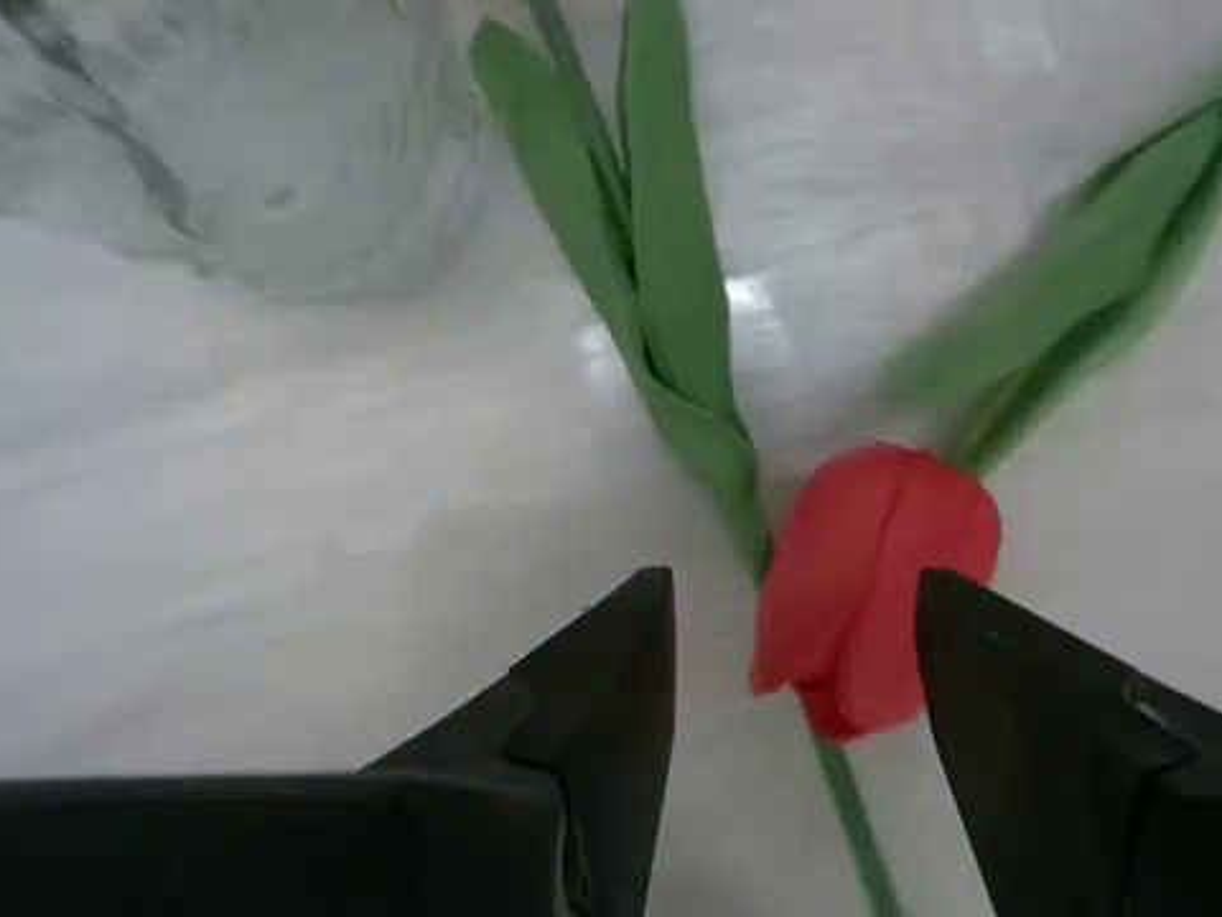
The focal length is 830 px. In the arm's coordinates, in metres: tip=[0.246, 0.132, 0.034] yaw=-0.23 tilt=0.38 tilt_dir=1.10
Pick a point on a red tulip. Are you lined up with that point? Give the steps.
Red tulip: at (874, 587)
Where the gripper would land: (785, 599)
Error right in the picture ≈ 0.012 m
Error up in the picture ≈ 0.001 m
Picture right, in the arm's axes = (cos(yaw), sin(yaw)) = (cos(-0.23), sin(-0.23)) = (0.974, -0.228)
Picture up, in the arm's axes = (-sin(yaw), cos(yaw)) = (0.228, 0.974)
Move = error right × picture right + error up × picture up = 0.012 × (0.974, -0.228) + 0.001 × (0.228, 0.974) = (0.012, -0.002) m
New position = tip + move = (0.246, 0.132) + (0.012, -0.002) = (0.258, 0.130) m
Length of the move = √(0.012² + (-0.002)²) = 0.012 m
Lined up (within 0.02 m)? 0.012 < 0.02, so yes
